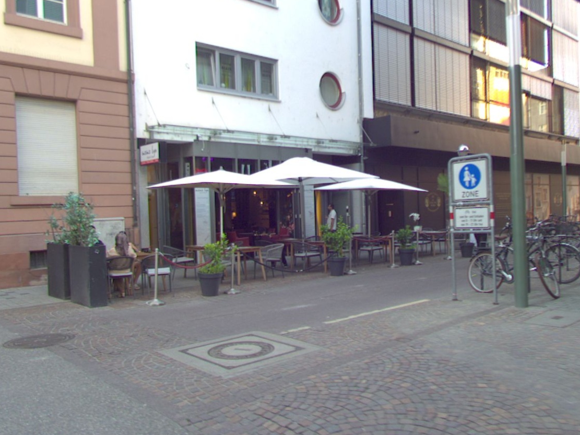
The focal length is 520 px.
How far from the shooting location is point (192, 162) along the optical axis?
1553 cm

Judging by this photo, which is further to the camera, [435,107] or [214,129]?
[435,107]

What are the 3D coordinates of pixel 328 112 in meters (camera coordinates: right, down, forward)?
(1.29, -3.44, 17.57)

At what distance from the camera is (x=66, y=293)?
961 centimetres

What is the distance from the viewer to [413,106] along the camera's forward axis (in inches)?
814

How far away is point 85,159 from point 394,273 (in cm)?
769

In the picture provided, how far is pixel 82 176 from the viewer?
12.2m

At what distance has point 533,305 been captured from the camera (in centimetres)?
701

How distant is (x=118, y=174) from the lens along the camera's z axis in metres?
12.8

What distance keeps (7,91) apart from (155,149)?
127 inches

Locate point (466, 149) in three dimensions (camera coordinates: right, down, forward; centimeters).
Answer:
(635, -236, 1845)

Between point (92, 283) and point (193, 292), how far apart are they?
1.88 meters

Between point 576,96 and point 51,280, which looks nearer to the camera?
point 51,280

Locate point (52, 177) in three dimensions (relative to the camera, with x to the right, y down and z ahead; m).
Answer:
(-5.37, -0.88, 12.03)

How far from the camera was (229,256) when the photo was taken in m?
10.7

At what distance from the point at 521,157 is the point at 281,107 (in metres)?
10.2

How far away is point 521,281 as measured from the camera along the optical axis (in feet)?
27.1

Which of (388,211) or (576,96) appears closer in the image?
(388,211)

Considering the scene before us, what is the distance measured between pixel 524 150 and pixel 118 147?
9.40m

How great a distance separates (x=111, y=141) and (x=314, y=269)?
5913 mm

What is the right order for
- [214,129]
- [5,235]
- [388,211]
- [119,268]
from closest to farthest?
[119,268] → [5,235] → [214,129] → [388,211]

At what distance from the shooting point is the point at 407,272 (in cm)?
1249

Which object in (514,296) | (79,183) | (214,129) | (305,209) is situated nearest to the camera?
(514,296)
